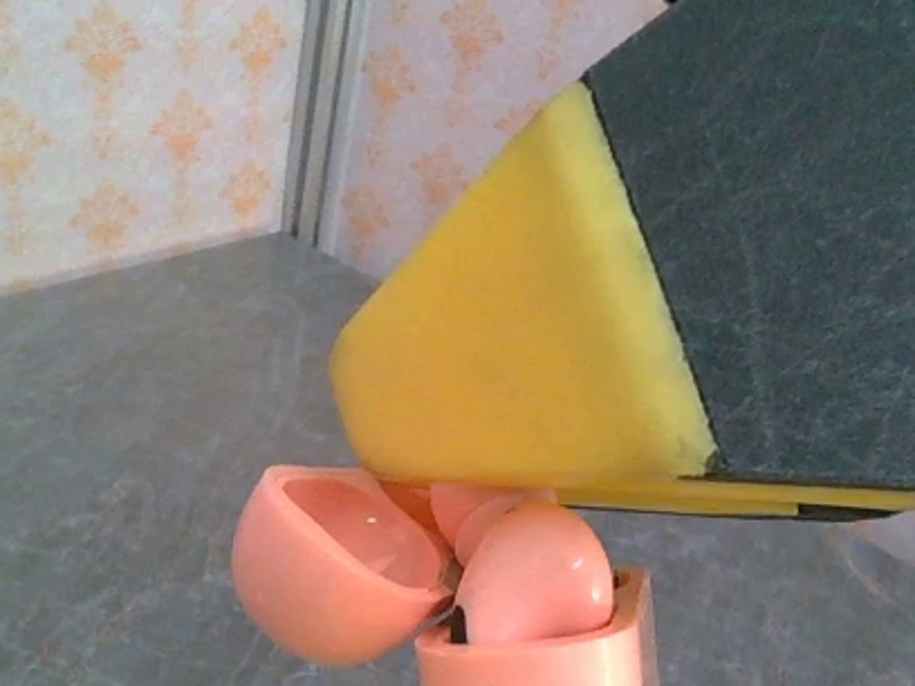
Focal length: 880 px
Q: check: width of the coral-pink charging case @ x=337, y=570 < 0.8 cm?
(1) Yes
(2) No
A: 2
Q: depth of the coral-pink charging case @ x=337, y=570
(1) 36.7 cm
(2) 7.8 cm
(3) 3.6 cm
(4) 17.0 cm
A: 2
